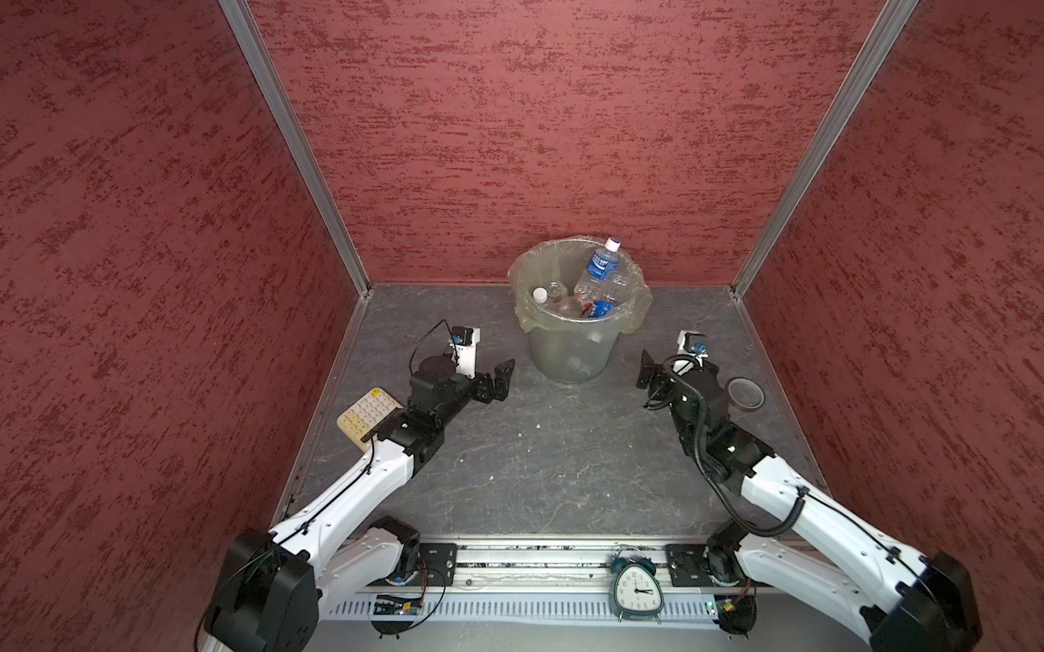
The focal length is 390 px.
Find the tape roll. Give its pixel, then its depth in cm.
(745, 394), 100.3 cm
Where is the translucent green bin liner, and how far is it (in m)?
(575, 281), 0.972 m
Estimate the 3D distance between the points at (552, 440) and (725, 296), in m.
0.721
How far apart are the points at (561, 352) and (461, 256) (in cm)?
45.2
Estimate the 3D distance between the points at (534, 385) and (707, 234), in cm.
64.8
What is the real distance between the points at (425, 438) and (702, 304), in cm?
93.9
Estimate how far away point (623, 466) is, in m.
0.885
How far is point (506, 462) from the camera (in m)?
0.895
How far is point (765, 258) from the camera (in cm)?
114.7
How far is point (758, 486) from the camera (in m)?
0.525
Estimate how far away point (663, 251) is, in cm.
116.7
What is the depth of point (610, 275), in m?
0.892
